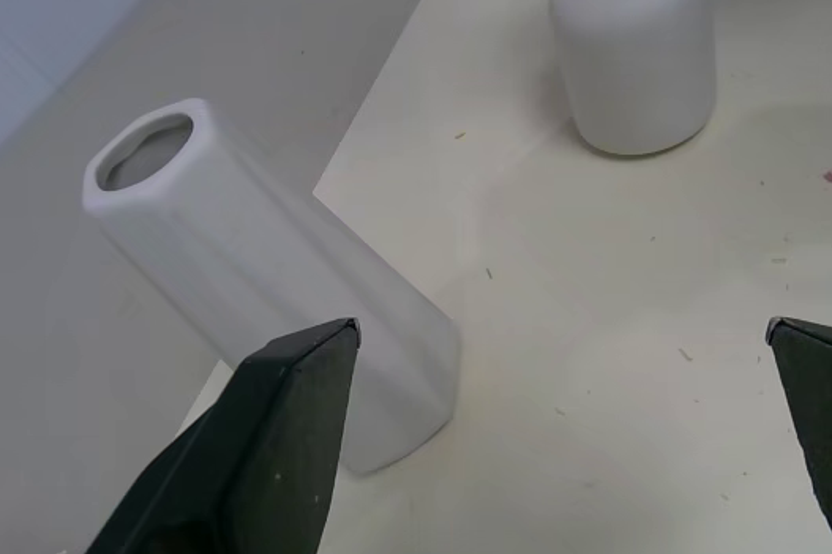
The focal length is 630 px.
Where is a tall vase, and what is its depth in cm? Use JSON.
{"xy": [256, 262], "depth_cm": 18.3}
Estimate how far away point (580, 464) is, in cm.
23.3
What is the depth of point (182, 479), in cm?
6.3
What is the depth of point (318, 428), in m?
0.085
